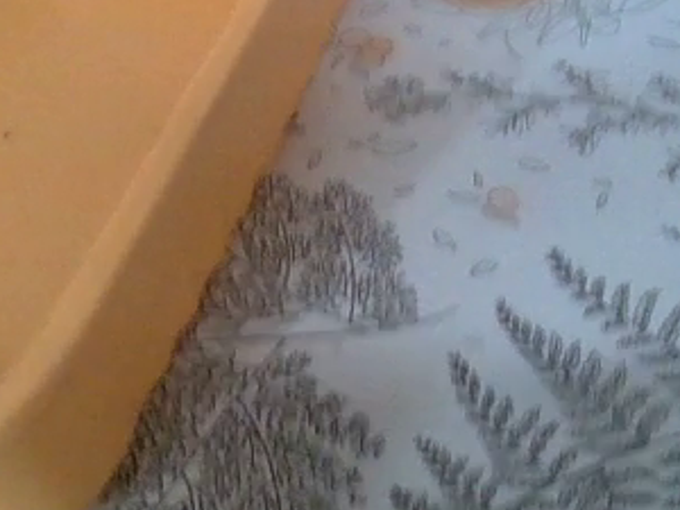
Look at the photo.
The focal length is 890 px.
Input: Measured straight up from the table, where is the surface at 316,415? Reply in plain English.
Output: Its height is 0.0 inches.
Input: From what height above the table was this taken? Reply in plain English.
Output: It's 6.8 inches up.
